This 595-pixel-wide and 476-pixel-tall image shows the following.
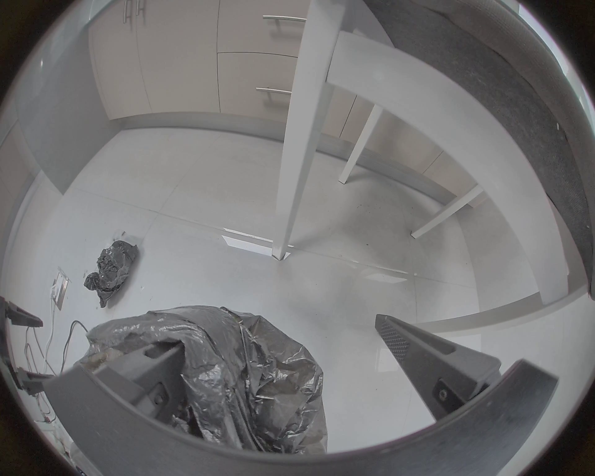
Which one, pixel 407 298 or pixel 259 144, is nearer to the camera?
pixel 407 298

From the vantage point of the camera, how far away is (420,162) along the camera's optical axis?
49.1cm

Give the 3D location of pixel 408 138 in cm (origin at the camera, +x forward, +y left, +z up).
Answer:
(43.0, -38.0, 34.4)

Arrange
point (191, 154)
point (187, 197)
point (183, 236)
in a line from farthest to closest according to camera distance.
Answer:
1. point (191, 154)
2. point (187, 197)
3. point (183, 236)

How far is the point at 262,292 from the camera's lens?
0.339m

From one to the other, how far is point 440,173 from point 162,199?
1007 millimetres

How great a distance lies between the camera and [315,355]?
0.981 feet

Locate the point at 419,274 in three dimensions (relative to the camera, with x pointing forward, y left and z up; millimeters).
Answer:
(443, -400, -118)

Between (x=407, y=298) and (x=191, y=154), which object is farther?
(x=191, y=154)

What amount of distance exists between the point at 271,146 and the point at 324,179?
260 millimetres

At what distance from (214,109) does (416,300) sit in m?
0.946

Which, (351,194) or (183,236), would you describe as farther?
(351,194)

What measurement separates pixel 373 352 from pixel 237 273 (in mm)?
379

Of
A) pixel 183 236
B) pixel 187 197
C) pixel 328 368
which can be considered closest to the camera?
pixel 328 368

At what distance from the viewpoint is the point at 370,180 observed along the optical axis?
600 millimetres

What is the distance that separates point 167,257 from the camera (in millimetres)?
324

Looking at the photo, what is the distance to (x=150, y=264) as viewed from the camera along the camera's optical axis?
30.6 centimetres

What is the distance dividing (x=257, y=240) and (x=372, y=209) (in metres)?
0.399

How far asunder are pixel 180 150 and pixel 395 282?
0.890 meters

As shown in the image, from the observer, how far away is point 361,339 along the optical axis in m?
0.328

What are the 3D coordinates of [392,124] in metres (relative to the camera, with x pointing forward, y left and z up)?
(0.408, -0.310, 0.374)

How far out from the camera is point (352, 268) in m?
0.408

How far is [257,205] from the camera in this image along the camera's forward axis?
441 mm
